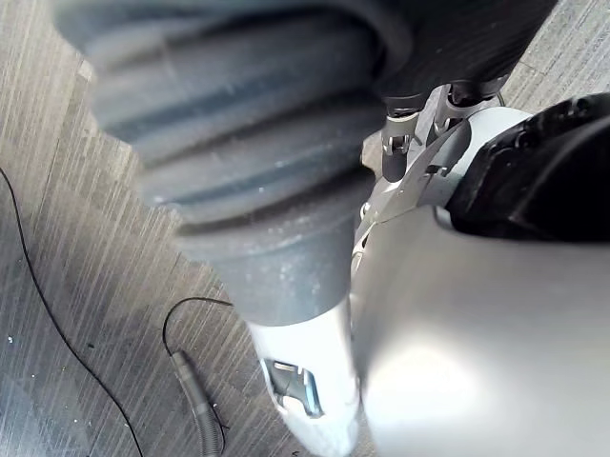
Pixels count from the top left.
How far from the camera would you say the spot at pixel (50, 346) is in cm? No need to be exact. Reply in plain English.

It's about 94 centimetres away.

What depth would a depth sensor at the camera report for the spot at pixel (591, 55) in cm? No need to be exact. Reply in plain English.

Estimated at 44 centimetres.

which is nearer, the spot at pixel (214, 433) or the spot at pixel (209, 228)
Reply in plain English.

The closer one is the spot at pixel (209, 228).

